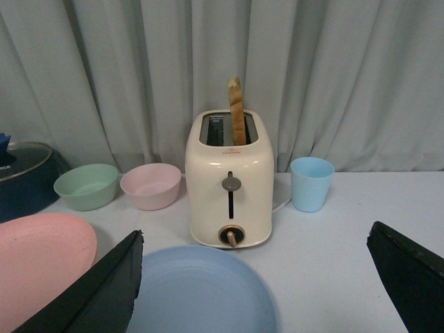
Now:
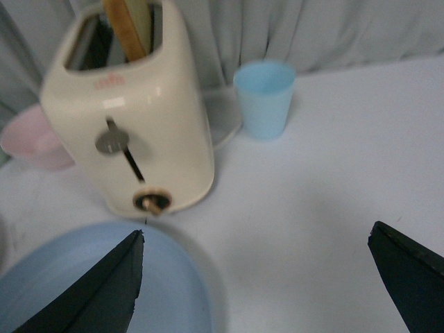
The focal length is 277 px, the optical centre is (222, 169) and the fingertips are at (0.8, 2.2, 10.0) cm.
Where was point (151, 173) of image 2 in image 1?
[239, 214]
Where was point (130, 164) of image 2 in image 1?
[229, 203]
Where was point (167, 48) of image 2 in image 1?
[261, 138]
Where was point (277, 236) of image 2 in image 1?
[318, 276]
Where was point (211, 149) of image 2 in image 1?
[271, 210]
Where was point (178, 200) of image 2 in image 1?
[248, 239]
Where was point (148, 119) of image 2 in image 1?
[250, 176]
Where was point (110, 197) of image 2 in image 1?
[199, 229]
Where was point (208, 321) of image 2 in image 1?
[271, 320]
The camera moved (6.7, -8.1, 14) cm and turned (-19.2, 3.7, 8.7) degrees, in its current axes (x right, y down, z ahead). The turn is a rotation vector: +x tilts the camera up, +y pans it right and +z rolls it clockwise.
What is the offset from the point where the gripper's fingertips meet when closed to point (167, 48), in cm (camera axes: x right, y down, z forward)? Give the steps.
Match in image 1: (261, 138)
Lens distortion: small
With the camera's turn undone = (261, 138) rotated by (19.2, -3.7, -8.7) degrees = (233, 32)
Parallax in x = 233 - 167 = 66 px
Pixels from centre = 233 - 222 = 11 px
Depth = (focal length × move right - pixels from centre × move ahead) / parallax = (277 × 6.7 - 11 × 14) / 66 = (1855.9 - 154) / 66 = 1701.9 / 66 = 25.8 cm
Right of the camera = (x - centre x) × depth / focal length = (167 - 222) × 25.8 / 277 = -5.1 cm
Down from the camera = (y - centre y) × depth / focal length = (48 - 169) × 25.8 / 277 = -11.3 cm
Offset = (right, down, depth) - fingertips = (-5.1, -11.3, 25.8) - (0.8, 2.2, 10.0) = (-5.9, -13.5, 15.8) cm
Between the fingers? no
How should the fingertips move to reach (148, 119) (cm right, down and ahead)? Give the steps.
Match in image 1: (250, 176)
Lens distortion: small
With the camera's turn undone = (250, 176) rotated by (19.2, -3.7, -8.7) degrees = (226, 78)
Parallax in x = 226 - 148 = 78 px
Pixels from centre = 226 - 222 = 4 px
Depth = (focal length × move right - pixels from centre × move ahead) / parallax = (277 × 6.7 - 4 × 14) / 78 = (1855.9 - 56) / 78 = 1799.9 / 78 = 23.1 cm
Right of the camera = (x - centre x) × depth / focal length = (148 - 222) × 23.1 / 277 = -6.2 cm
Down from the camera = (y - centre y) × depth / focal length = (119 - 169) × 23.1 / 277 = -4.2 cm
Offset = (right, down, depth) - fingertips = (-6.2, -4.2, 23.1) - (0.8, 2.2, 10.0) = (-7.0, -6.4, 13.1) cm
Between the fingers? no
